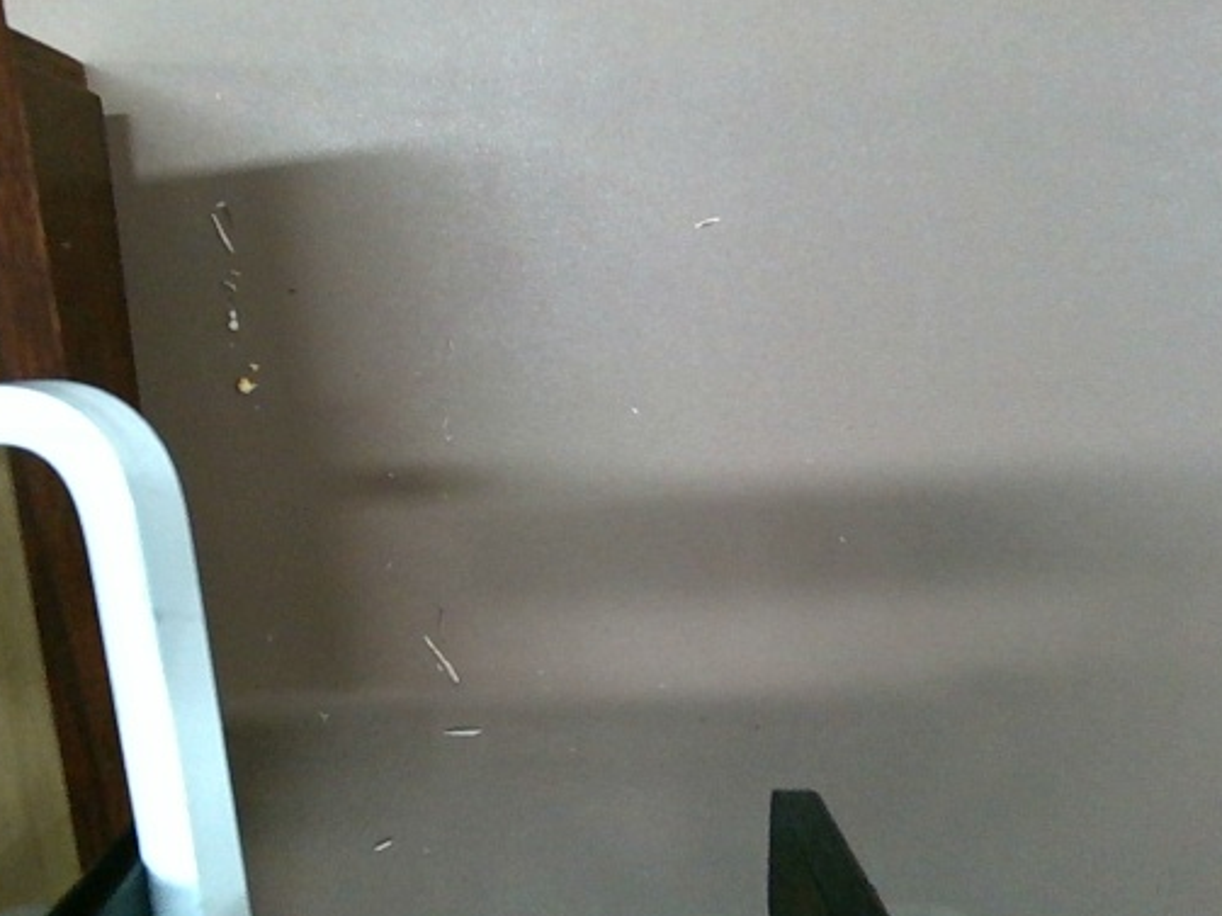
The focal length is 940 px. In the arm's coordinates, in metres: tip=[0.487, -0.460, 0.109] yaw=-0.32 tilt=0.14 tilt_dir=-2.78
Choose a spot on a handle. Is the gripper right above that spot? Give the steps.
Handle: at (156, 669)
Where the gripper would land: (561, 598)
Gap right in the image ≈ -0.033 m
Gap up in the image ≈ 0.044 m (as if seen from straight overhead; perspective puts the point's pixel below the landing spot)
Image right, in the arm's axes = (cos(yaw), sin(yaw)) = (cos(-0.32), sin(-0.32)) = (0.949, -0.315)
Image up, in the arm's axes = (-sin(yaw), cos(yaw)) = (0.315, 0.949)
Move = gap right × image right + gap up × image up = -0.033 × (0.949, -0.315) + 0.044 × (0.315, 0.949) = (-0.017, 0.052) m
Target = tip + move = (0.487, -0.460) + (-0.017, 0.052) = (0.470, -0.408) m
Length of the move = √((-0.017)² + 0.052²) = 0.055 m
Lined up (within 0.02 m)? 0.055 ≥ 0.02, so no
